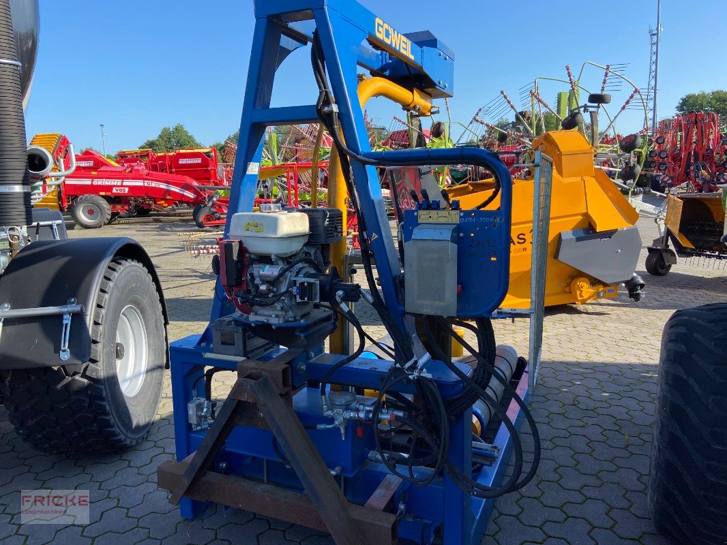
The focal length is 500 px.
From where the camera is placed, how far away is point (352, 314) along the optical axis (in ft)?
7.25

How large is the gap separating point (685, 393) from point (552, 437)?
142 centimetres

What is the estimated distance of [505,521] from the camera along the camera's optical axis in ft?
8.08

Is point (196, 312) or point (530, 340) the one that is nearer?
point (530, 340)

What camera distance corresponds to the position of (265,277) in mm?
2049

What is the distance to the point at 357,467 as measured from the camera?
2.18 metres

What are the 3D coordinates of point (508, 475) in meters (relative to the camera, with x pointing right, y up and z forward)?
(0.83, -1.17, 2.90)

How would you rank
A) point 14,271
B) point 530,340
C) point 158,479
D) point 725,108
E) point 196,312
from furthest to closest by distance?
point 725,108
point 196,312
point 530,340
point 14,271
point 158,479

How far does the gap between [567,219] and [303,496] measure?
13.8 ft

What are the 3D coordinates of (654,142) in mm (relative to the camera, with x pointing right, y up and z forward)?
(7828, 3515, 13562)

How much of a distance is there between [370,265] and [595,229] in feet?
12.7

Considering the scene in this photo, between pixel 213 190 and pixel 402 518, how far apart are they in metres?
15.8

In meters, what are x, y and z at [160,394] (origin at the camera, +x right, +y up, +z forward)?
(-1.37, -0.83, 3.41)

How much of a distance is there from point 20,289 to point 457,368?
2.19 metres

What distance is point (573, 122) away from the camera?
508 cm

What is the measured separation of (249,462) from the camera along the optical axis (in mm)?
2449

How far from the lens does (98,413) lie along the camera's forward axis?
270cm

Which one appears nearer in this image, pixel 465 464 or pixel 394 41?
pixel 465 464

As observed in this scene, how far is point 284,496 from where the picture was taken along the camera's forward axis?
6.64ft

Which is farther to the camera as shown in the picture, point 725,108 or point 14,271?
point 725,108

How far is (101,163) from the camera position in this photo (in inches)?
675

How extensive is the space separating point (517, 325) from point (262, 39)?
4.56 metres

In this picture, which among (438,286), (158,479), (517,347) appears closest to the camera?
(438,286)
